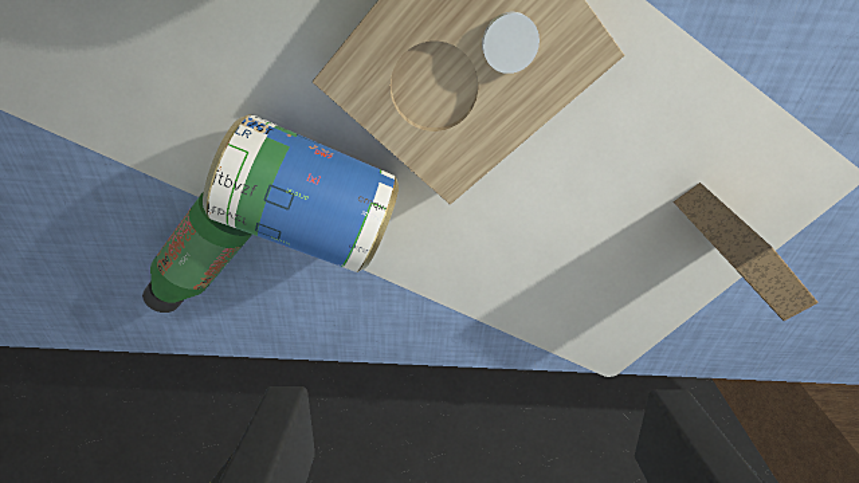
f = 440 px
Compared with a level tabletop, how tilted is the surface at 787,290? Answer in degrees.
0
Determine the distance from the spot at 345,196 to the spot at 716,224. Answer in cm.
25.2
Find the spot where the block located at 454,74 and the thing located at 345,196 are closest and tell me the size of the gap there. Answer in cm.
1.1
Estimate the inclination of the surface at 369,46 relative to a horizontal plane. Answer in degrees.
0
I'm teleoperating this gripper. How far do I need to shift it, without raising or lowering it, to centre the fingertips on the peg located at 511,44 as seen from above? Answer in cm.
5.1
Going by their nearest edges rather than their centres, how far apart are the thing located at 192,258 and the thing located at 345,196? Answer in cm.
0.8
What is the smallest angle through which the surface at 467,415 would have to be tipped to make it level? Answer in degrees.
90
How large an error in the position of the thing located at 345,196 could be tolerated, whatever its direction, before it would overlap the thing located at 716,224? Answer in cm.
21.4
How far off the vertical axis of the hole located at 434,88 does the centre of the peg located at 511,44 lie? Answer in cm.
5.1
